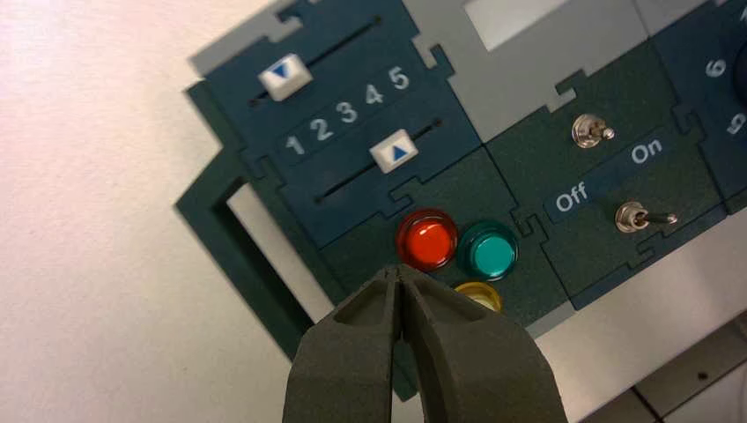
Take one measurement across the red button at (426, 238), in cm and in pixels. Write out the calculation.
Physical span ≈ 3.1 cm
Edges: (397, 232), (457, 246)
Span in the image = √((457 - 397)² + (246 - 232)²) = 62 px
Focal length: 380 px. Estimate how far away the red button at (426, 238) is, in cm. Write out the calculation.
Depth = focal length · physical span / span in the image = 380 · 3.1 / 62 = 19.0 cm
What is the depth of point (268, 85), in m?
0.170
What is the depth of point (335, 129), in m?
0.186
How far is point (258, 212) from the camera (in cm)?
27.8
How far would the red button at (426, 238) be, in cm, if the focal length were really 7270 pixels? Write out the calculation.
Depth = focal length · physical span / span in the image = 7270 · 3.1 / 62 = 363.5 cm
